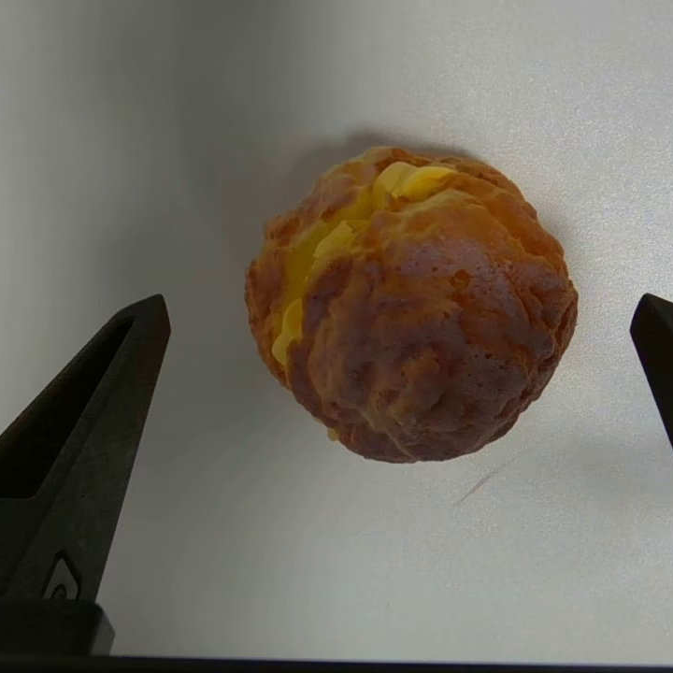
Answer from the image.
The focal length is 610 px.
depth from camera for the pastry at (416, 308)
Answer:
About 11.6 cm
How wide does the hand have to open to take the pastry at (416, 308)?
Answer:
About 6.6 cm
